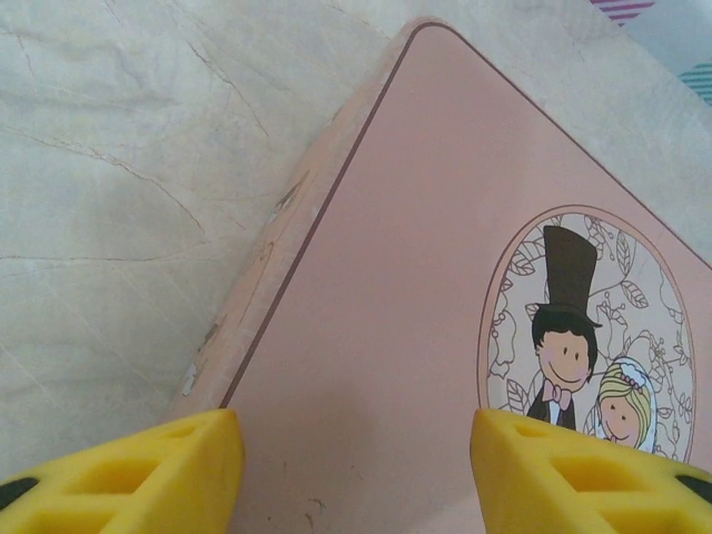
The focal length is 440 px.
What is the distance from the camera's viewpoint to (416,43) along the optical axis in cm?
13.7

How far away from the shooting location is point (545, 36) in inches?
12.11

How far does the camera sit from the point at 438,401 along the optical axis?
0.393ft

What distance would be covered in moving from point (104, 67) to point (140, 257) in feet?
0.257

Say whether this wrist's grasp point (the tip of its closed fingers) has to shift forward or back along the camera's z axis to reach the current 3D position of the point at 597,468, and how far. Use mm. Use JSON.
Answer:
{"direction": "back", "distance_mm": 23}

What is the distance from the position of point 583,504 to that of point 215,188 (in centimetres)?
16.9

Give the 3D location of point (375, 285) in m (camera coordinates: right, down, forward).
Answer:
(0.007, 0.005, 0.117)

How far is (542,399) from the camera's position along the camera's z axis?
0.450 ft

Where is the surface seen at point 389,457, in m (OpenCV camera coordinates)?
(0.010, 0.048, 0.110)

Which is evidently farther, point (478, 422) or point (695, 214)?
point (695, 214)

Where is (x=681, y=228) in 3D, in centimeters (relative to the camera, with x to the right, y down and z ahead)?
(26.9, -3.2, 35.0)

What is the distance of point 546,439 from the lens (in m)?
0.074

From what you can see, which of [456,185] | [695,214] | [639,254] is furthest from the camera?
[695,214]

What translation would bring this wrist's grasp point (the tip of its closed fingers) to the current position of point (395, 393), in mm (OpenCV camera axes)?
(11, -3, 21)

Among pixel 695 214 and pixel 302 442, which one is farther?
pixel 695 214

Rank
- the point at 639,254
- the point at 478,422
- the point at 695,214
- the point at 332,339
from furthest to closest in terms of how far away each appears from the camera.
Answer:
the point at 695,214
the point at 639,254
the point at 332,339
the point at 478,422

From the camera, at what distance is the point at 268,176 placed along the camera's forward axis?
0.648ft

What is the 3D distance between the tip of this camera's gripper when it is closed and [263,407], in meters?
0.021

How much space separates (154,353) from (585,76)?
0.344m

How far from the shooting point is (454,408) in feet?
0.399

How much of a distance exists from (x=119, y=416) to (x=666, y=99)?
0.461m

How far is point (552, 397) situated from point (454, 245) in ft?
0.195

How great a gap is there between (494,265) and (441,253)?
0.021 m

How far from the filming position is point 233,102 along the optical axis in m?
0.195

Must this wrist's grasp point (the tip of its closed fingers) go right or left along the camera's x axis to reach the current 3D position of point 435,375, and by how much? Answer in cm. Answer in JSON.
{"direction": "right", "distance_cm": 2.3}

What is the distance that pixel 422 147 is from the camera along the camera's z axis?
13.2cm

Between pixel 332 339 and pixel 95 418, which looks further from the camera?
pixel 95 418
